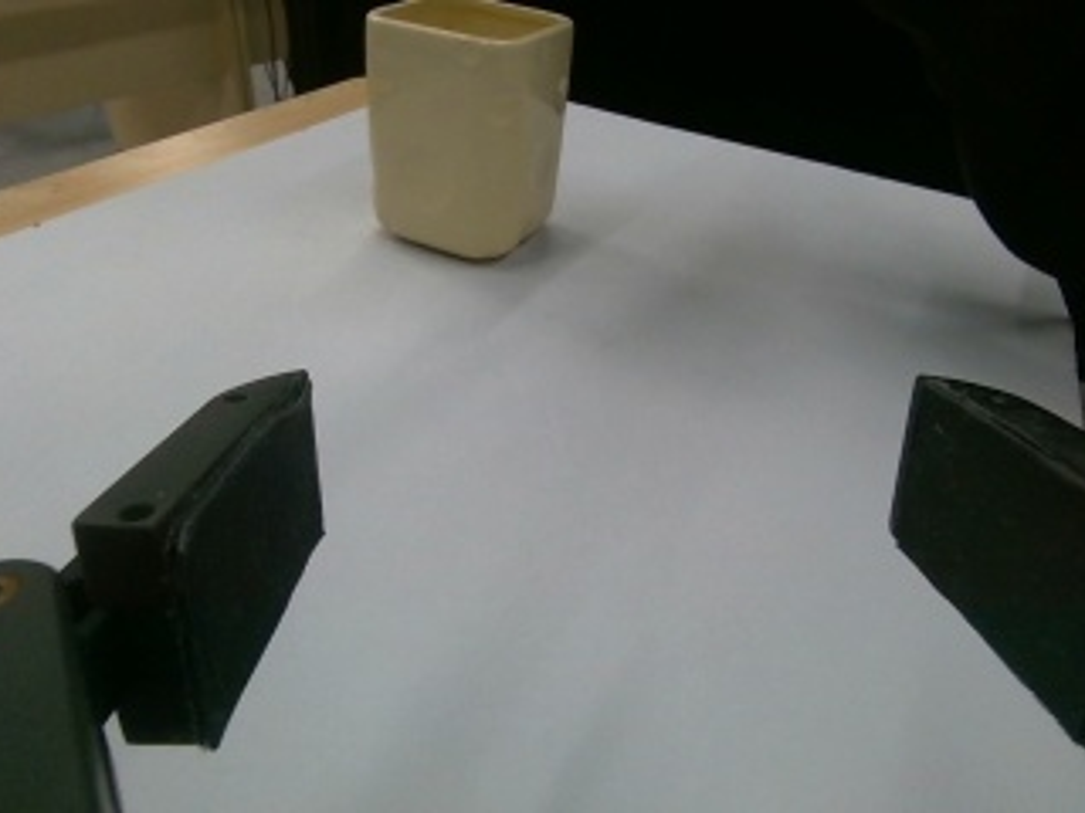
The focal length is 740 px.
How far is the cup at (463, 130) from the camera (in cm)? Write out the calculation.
True size: about 9.4 cm
Endpoints: (371, 130), (561, 130)
Size in the image = 561 - 371 = 190 px
Depth = focal length * true size / size in the image = 740 * 9.4 / 190 = 36.6 cm
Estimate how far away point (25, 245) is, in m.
0.37
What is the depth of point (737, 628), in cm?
22.7
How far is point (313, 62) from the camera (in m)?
1.34
